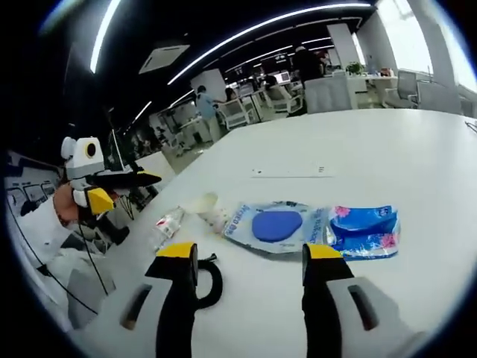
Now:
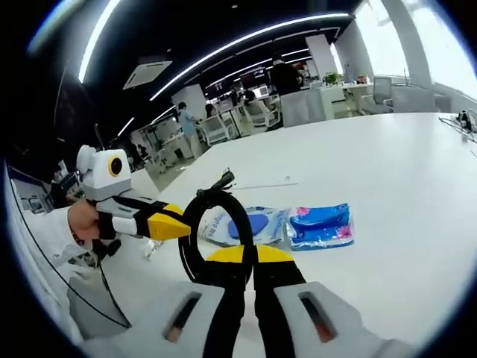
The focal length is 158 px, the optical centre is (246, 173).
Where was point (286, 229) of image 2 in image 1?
[326, 234]
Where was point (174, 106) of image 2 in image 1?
[192, 90]
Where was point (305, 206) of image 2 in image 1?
[344, 206]
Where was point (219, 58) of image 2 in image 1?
[238, 43]
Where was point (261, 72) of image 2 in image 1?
[283, 58]
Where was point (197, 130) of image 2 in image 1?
[217, 114]
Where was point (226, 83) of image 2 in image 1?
[246, 68]
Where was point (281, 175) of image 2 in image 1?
[312, 166]
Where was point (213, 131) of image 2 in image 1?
[233, 115]
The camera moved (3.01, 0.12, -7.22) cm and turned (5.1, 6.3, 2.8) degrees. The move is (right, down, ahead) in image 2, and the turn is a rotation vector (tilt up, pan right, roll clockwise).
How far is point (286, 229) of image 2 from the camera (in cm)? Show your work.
Match in image 1: (326, 234)
Lens distortion: too large to triangulate
Estimated depth: about 29.7 cm
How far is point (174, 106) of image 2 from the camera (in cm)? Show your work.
Match in image 1: (192, 90)
Lens distortion: too large to triangulate
Estimated depth: about 488.7 cm
